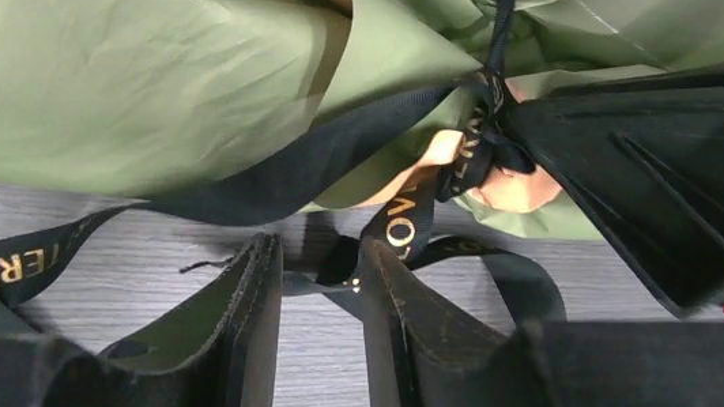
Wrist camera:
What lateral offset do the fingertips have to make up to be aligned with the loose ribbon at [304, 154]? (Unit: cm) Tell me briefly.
About 0.5 cm to the left.
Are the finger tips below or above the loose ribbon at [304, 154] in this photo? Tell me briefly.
In the photo, the finger tips are below the loose ribbon at [304, 154].
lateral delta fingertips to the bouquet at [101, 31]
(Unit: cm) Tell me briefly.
It comes to 5.3 cm to the left.
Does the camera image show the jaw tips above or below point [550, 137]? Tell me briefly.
In the camera image, the jaw tips are below point [550, 137].
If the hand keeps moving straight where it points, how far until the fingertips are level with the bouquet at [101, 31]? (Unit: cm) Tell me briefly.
3.1 cm along the approach axis.
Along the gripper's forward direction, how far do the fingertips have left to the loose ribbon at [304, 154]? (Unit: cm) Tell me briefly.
2.6 cm forward.
